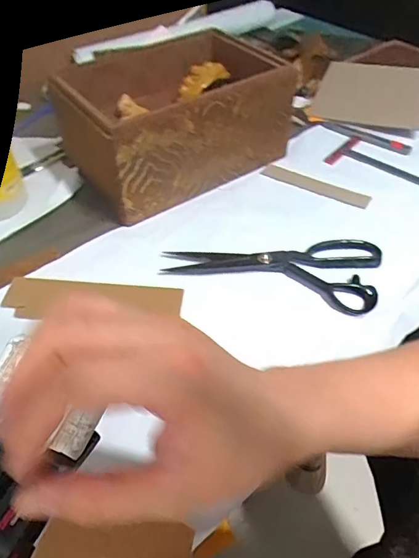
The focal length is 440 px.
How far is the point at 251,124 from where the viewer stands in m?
0.572

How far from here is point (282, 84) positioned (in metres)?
0.593

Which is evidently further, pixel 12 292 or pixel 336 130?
pixel 336 130

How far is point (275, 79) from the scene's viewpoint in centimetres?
56.2

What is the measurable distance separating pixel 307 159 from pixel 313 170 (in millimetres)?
19

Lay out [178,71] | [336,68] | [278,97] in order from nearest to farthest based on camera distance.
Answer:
[278,97] → [178,71] → [336,68]

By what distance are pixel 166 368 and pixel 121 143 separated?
37.1cm

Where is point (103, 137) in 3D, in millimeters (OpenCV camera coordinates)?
(-114, -153, 472)

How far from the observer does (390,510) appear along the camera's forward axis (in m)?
0.509

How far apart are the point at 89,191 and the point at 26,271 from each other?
0.460 feet

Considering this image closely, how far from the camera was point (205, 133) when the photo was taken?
539mm

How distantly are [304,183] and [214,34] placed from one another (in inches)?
10.39

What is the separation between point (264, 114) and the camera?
0.575m

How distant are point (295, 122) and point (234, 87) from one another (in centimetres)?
22.1

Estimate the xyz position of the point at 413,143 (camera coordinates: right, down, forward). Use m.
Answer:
(0.307, -0.205, 0.662)

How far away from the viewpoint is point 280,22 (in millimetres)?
965

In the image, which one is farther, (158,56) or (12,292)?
(158,56)

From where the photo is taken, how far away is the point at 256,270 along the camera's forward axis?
499mm

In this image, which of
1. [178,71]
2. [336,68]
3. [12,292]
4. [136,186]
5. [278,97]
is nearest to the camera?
[12,292]

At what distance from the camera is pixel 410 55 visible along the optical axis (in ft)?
2.944

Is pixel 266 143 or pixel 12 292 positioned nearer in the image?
pixel 12 292

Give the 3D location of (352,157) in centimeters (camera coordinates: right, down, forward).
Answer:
(21.1, -17.8, 64.6)

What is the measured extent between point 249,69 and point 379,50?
1.010 ft
